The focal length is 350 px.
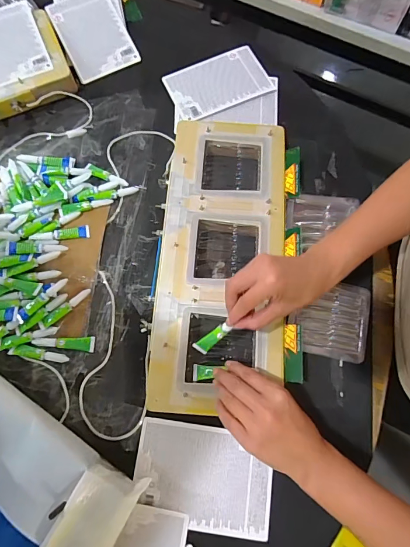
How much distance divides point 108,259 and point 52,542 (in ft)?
1.095

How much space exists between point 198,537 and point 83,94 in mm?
685

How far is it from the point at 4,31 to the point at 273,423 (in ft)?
2.447

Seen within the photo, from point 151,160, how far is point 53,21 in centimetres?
32.4

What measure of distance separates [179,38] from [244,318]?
57.4 centimetres

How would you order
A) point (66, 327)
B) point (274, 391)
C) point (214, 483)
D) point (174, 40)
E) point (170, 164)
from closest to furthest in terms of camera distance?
point (274, 391) → point (214, 483) → point (66, 327) → point (170, 164) → point (174, 40)

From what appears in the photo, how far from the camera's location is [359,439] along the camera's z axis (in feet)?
1.460

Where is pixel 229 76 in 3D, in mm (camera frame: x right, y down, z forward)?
(43, -339, 604)

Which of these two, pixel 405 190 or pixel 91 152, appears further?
pixel 91 152

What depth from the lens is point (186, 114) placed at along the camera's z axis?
0.592 m

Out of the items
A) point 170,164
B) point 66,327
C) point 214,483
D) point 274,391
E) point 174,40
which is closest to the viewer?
point 274,391

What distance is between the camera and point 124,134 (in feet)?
1.934

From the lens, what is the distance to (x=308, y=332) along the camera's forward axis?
0.479 meters

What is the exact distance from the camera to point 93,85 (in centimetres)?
62.2

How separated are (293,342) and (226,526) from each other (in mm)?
233

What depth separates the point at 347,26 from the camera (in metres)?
0.665

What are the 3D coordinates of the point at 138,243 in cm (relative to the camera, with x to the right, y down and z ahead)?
(-10.0, -4.5, 53.1)

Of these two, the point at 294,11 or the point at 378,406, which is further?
the point at 294,11

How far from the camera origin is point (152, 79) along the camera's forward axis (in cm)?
62.5

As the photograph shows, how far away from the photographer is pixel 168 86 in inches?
24.30

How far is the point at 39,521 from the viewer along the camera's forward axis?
1.125 feet

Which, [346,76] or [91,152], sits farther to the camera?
[346,76]

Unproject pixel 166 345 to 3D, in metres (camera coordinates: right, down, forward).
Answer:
(-0.049, 0.092, 0.448)
